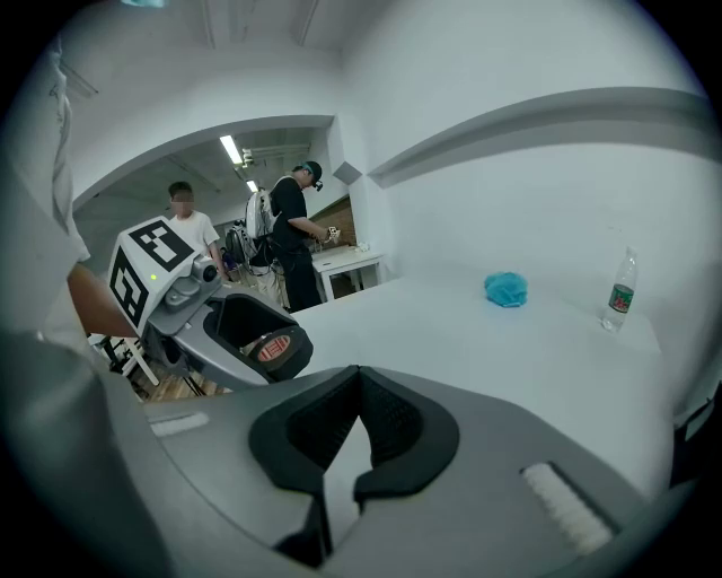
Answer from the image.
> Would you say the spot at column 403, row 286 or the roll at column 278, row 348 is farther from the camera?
the spot at column 403, row 286
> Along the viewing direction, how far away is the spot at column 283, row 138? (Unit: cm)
around 272.2 cm
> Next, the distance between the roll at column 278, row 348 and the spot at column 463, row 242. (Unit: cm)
around 106.6 cm
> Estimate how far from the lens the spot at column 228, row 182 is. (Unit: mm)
around 4081 mm
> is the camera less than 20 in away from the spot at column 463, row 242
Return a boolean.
false
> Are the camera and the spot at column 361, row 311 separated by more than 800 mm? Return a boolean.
false
